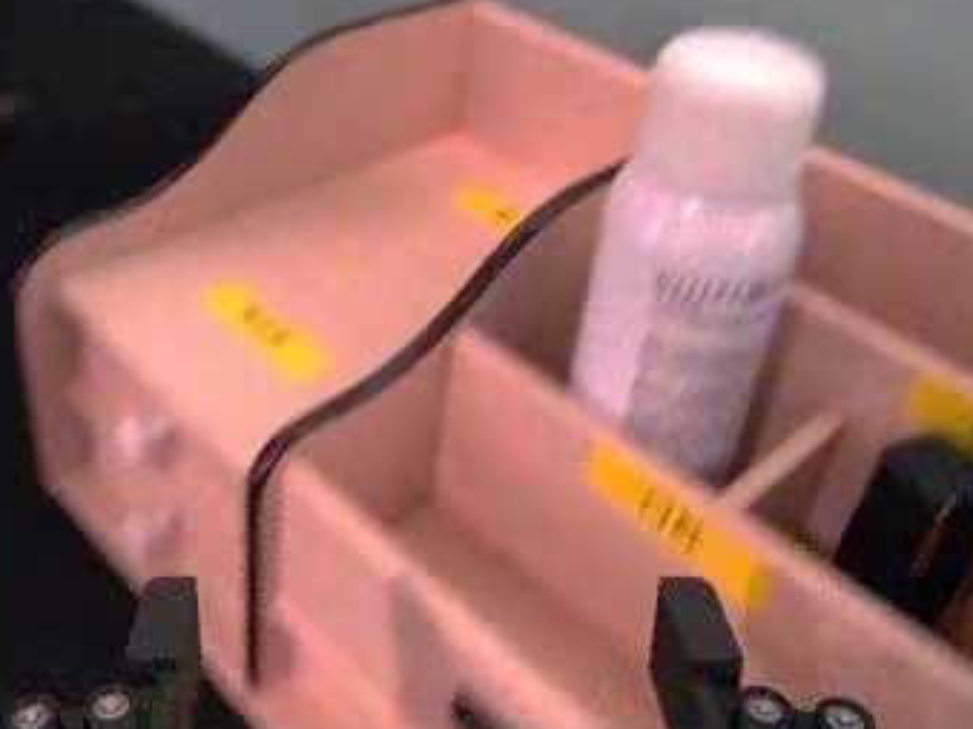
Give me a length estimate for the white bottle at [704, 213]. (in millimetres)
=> Somewhere around 98 mm.
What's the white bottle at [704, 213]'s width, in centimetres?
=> Approximately 4.3 cm.
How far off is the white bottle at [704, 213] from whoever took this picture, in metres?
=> It's roughly 0.242 m from the lens.
